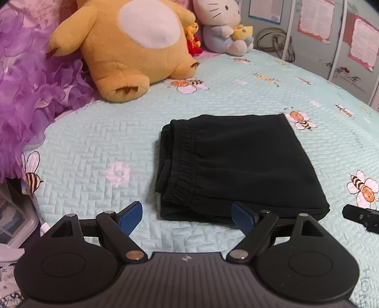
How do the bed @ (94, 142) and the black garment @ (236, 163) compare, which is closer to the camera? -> the black garment
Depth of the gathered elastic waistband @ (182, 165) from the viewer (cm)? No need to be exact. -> 25cm
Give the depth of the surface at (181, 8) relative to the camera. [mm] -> 520mm
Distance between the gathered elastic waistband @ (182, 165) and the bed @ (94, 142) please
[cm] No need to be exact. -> 21cm
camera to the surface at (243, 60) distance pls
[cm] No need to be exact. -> 87cm
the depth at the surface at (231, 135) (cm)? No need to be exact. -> 31cm
